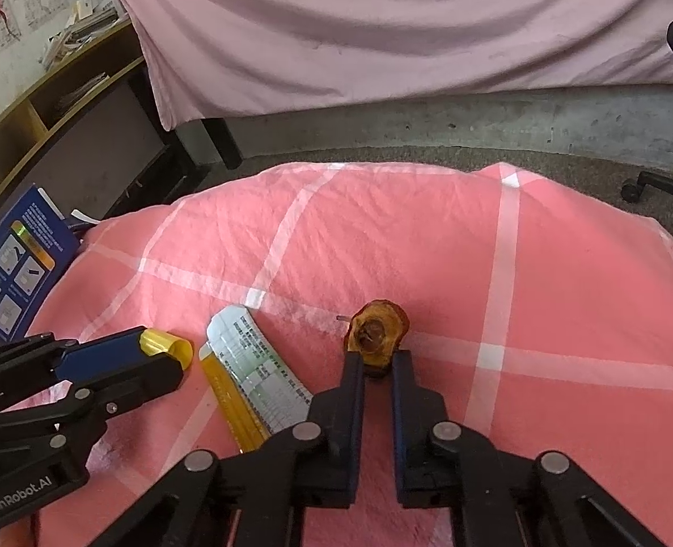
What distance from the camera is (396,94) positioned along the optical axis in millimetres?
780

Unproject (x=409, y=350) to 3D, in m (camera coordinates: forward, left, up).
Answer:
(0.112, -0.024, -0.026)

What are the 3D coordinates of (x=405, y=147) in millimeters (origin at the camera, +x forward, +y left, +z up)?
(1016, -208, 391)

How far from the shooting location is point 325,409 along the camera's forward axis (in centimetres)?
8.9

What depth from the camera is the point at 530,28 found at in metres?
0.520

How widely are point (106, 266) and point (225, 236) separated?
11.2 centimetres

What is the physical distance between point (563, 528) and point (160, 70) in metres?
1.163

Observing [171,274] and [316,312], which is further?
[171,274]

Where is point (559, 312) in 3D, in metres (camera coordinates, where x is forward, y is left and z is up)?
(0.108, -0.081, -0.014)

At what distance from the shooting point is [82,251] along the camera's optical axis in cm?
25.1

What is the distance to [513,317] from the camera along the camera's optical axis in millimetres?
113

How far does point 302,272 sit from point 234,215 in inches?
2.76

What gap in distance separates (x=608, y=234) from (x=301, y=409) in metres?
0.149

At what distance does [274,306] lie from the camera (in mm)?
151

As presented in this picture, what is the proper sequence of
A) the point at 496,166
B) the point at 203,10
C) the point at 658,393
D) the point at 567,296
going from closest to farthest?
the point at 658,393 → the point at 567,296 → the point at 496,166 → the point at 203,10

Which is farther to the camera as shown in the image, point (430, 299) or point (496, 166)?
point (496, 166)

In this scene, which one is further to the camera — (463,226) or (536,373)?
(463,226)

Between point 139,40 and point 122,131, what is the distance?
456 mm

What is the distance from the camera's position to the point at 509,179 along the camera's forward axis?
0.526 ft

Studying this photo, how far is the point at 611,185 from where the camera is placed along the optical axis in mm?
690

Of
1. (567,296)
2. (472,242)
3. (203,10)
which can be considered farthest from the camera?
(203,10)

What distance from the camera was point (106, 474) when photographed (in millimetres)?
110

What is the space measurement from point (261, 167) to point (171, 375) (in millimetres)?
1170
